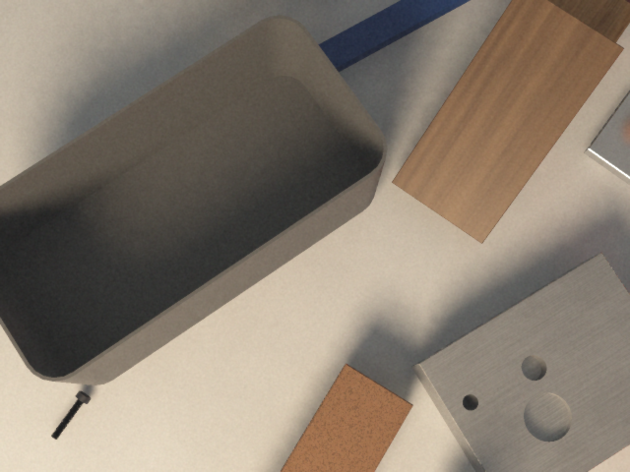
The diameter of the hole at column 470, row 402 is 1.0 cm.
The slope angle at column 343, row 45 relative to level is 0 deg.
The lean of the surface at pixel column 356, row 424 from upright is 90 deg.
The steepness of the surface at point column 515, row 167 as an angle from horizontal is 30 deg.
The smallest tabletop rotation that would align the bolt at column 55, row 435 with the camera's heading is 33 deg.
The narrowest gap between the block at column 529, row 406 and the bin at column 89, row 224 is 10.4 cm.
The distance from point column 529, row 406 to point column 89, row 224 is 31.0 cm.
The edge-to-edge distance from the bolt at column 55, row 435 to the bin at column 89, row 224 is 0.5 cm.
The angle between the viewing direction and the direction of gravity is 11 deg.
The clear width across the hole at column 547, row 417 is 2.9 cm.
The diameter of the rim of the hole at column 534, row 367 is 1.6 cm.
